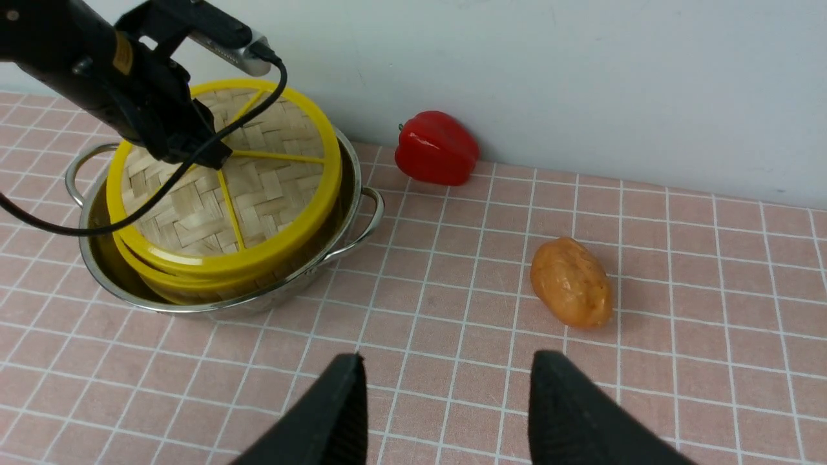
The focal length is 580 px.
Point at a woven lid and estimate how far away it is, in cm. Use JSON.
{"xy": [240, 214], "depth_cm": 55.1}
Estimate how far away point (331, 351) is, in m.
0.563
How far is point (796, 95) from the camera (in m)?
0.547
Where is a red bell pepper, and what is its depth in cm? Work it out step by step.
Position in the image: (437, 150)
Endpoints: (398, 140), (479, 155)
Apparent span = √((479 - 398)² + (155 - 140)²) = 82 px
Physical span ≈ 9.3 cm
Distance from the camera = focal length × physical span / apparent span = 580 × 9.3 / 82 = 65.8 cm
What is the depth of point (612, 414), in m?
0.089
